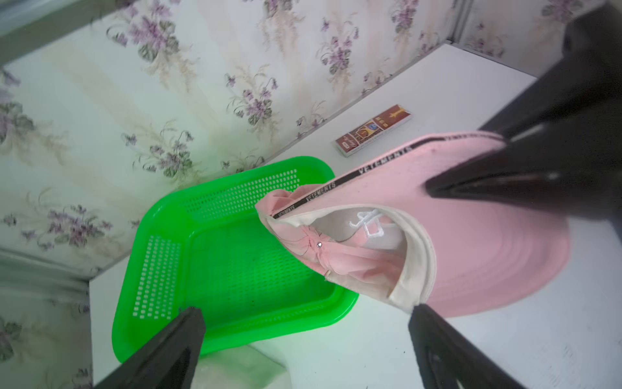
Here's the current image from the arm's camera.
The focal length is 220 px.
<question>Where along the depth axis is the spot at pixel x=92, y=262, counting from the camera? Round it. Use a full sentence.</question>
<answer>Relative to the camera, the spot at pixel x=92, y=262 sits at a depth of 0.50 metres.</answer>
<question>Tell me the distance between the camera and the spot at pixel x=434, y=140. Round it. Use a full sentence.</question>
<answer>Measured from the camera, the spot at pixel x=434, y=140 is 0.10 metres away.</answer>
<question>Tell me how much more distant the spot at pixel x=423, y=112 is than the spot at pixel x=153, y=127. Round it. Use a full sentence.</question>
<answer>The spot at pixel x=423, y=112 is more remote from the camera than the spot at pixel x=153, y=127 by 0.13 metres.</answer>
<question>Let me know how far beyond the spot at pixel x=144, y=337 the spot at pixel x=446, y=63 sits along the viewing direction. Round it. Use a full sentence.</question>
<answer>With the spot at pixel x=144, y=337 set to zero depth, the spot at pixel x=446, y=63 sits at 0.27 metres.</answer>
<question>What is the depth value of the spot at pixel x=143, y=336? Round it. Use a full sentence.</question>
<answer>Seen from the camera, the spot at pixel x=143, y=336 lies at a depth of 0.34 metres.</answer>
